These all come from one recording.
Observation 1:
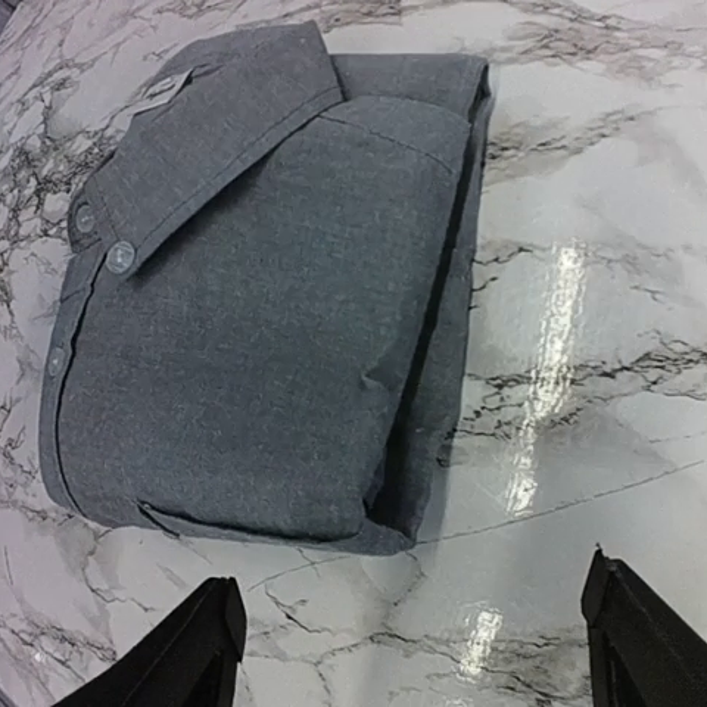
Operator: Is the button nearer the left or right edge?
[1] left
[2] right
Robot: [1] left
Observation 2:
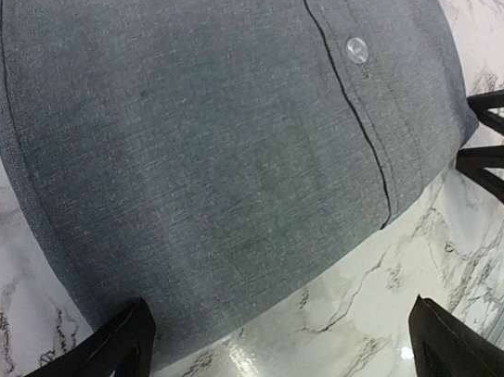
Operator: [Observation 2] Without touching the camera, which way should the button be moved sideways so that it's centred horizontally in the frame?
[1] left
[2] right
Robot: [1] left
